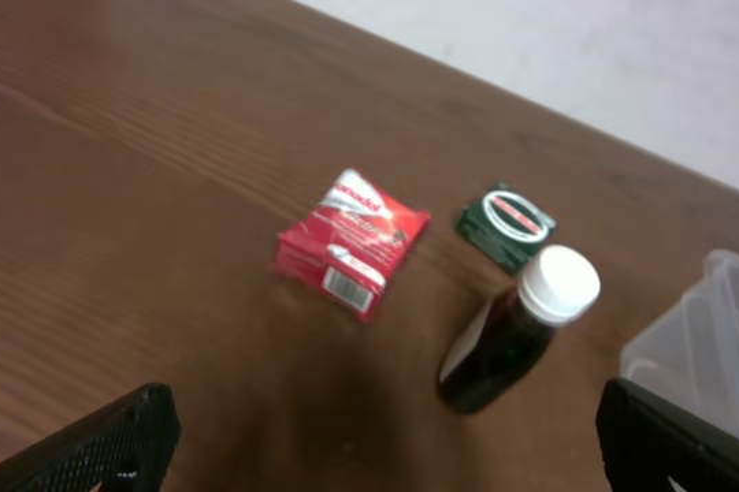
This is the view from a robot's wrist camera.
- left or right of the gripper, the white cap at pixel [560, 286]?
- right
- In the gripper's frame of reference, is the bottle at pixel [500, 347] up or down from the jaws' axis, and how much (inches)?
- down: 2.6 in
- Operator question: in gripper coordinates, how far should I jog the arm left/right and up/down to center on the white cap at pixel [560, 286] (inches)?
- right: 3.1 in, down: 1.0 in
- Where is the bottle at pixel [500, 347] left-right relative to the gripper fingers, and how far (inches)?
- right: 2.4 in
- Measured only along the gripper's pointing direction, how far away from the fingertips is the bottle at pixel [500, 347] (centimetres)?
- 10.0 cm
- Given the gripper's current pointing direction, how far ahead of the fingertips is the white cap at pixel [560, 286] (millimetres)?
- 91 mm
